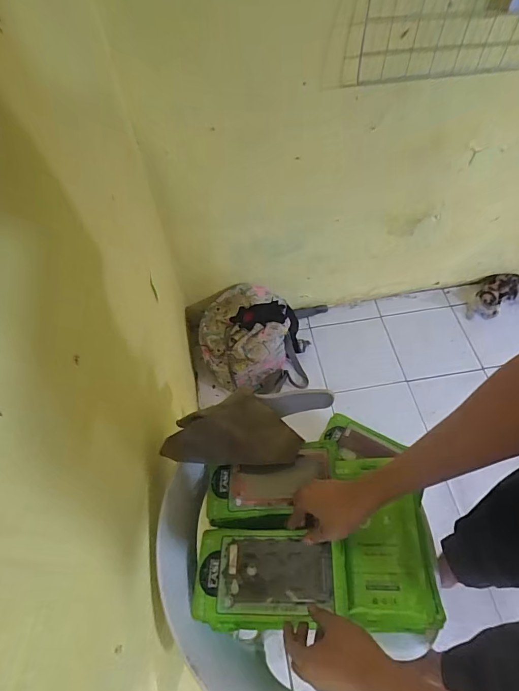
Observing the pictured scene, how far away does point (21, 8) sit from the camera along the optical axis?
70.5cm

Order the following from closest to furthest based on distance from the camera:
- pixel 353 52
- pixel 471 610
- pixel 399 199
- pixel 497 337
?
pixel 353 52, pixel 471 610, pixel 399 199, pixel 497 337

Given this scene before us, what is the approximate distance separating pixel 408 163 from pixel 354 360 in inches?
26.81

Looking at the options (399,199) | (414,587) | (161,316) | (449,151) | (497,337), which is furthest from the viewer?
(497,337)

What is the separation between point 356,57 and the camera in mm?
871

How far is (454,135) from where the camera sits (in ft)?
3.507

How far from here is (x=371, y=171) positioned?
1135 mm

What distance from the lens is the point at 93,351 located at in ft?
1.738

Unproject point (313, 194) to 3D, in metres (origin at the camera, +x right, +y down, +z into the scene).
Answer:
(0.160, -0.449, 1.177)

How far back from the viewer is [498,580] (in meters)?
0.793

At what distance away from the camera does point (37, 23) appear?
71.1cm

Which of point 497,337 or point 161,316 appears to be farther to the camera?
point 497,337

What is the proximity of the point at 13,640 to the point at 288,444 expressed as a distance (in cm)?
44.2

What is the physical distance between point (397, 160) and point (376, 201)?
0.491 ft

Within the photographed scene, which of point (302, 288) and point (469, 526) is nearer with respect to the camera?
point (469, 526)

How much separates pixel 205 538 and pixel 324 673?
25.1cm

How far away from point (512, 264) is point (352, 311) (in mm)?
670

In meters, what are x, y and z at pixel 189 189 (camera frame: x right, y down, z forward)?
(-0.193, -0.430, 1.099)

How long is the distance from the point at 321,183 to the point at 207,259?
1.426 ft

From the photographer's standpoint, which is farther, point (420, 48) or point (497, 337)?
point (497, 337)

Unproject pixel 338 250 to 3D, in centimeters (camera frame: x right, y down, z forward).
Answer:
(27.9, -33.5, 139.7)

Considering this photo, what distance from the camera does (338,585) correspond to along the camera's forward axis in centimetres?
53.5

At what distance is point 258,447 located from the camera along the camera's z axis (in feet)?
2.091
